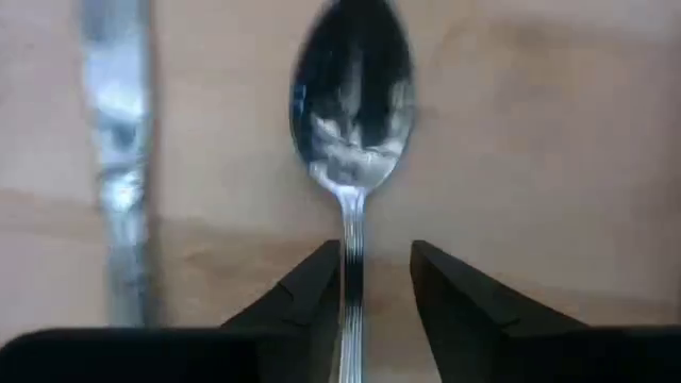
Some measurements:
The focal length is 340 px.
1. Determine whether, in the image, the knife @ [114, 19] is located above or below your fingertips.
Above.
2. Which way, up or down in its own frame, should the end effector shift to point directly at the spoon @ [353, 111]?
Up.
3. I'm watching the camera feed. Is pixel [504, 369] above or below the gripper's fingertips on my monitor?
Below.
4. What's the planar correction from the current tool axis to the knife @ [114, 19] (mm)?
Left 86 mm; up 70 mm.
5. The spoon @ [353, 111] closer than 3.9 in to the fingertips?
Yes.
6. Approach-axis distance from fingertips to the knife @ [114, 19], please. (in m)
0.029 m.
